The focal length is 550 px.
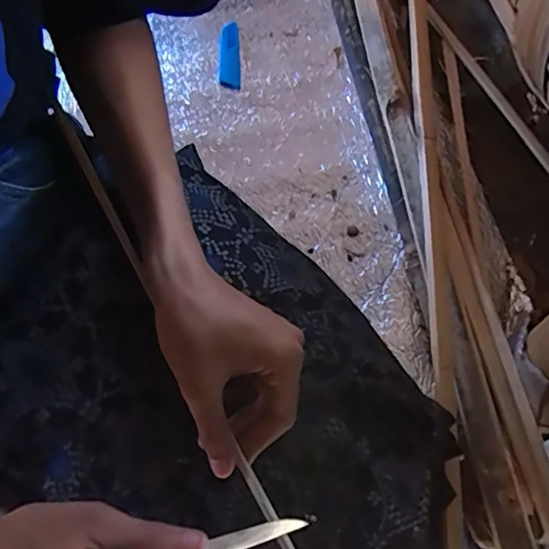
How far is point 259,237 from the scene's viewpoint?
422mm

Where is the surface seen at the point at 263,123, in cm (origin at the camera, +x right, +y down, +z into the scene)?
(-1.2, -16.6, 60.9)

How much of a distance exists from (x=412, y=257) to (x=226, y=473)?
0.29 meters

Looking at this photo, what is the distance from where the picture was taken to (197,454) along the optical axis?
0.35 metres

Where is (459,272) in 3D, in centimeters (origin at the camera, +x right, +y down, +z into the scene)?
(17.2, -0.2, 51.2)

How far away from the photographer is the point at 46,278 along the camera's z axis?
1.186ft

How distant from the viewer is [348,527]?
0.36 m

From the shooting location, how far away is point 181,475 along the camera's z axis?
0.35 meters

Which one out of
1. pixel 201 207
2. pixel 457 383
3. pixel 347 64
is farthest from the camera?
pixel 347 64

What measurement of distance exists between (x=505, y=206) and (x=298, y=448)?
38.7cm

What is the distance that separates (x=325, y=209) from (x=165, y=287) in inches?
11.06

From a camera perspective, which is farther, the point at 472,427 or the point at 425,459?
the point at 472,427

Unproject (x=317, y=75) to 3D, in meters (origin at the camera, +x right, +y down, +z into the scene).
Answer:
(0.049, -0.228, 0.635)

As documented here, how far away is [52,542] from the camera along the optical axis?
0.898 ft

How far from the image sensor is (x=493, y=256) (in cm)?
54.9

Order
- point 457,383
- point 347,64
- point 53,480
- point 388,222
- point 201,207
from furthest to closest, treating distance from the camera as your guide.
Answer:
point 347,64 → point 388,222 → point 457,383 → point 201,207 → point 53,480

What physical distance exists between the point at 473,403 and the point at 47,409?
0.33 m

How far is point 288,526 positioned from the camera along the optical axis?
30.9cm

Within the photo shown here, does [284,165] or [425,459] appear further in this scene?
[284,165]

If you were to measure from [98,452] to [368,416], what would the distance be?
17.6 cm

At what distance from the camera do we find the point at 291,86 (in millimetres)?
631

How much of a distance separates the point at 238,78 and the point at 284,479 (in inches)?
17.71

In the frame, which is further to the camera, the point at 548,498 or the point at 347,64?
the point at 347,64
